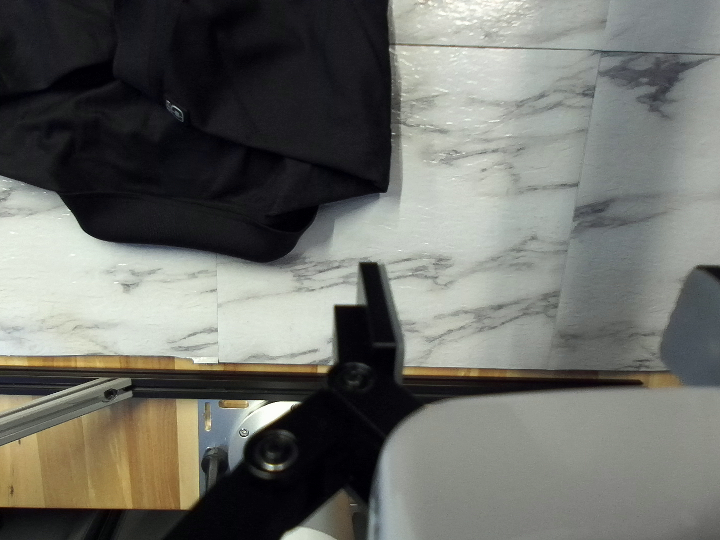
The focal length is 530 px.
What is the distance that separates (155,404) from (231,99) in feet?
0.952

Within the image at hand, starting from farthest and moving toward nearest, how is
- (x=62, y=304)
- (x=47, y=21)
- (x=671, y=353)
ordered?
(x=62, y=304) → (x=47, y=21) → (x=671, y=353)

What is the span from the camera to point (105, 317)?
1.481ft

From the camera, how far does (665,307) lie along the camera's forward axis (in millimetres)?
503

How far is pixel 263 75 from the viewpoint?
15.35 inches

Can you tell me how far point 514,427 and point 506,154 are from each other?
0.405m

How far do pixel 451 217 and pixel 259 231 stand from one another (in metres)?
0.164

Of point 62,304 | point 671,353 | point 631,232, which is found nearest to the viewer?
point 671,353

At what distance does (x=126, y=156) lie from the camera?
0.400 meters

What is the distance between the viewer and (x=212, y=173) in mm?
419

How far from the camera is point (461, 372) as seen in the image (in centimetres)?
50.4

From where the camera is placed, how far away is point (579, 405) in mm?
78

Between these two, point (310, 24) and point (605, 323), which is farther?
point (605, 323)

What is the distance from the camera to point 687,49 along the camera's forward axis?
440mm

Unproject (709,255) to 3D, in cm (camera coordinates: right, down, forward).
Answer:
(30.5, -1.3, 49.2)

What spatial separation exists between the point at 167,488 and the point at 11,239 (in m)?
0.279

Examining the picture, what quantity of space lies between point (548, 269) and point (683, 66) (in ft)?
0.618

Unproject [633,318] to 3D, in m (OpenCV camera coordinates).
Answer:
(0.246, 0.044, 0.503)

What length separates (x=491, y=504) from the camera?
65 mm

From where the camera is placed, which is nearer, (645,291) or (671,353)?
(671,353)

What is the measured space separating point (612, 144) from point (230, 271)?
13.24 inches

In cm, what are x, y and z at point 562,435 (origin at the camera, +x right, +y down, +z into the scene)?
(2.7, 2.2, 7.3)
